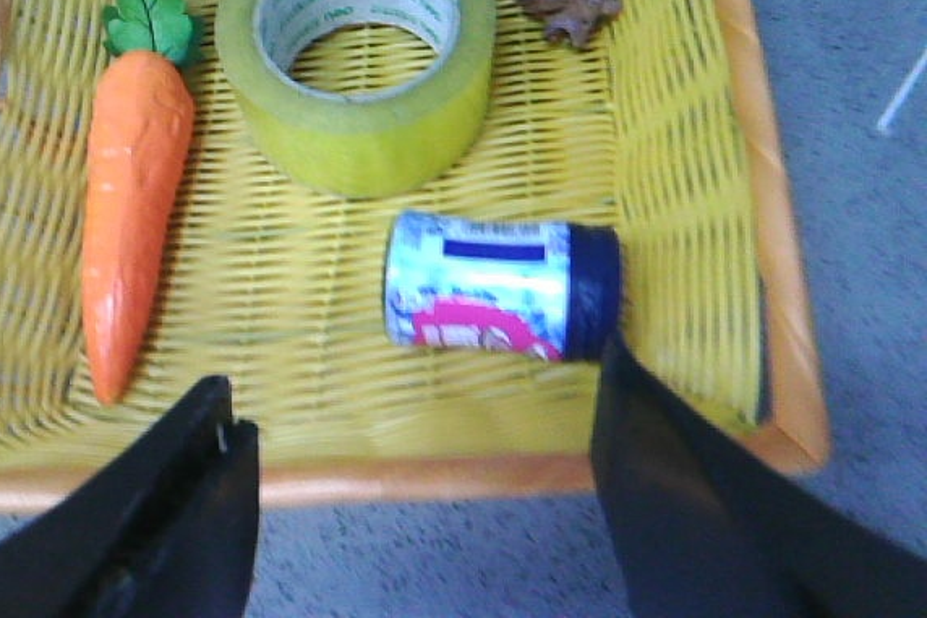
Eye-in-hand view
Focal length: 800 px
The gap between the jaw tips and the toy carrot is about 24.6 cm.
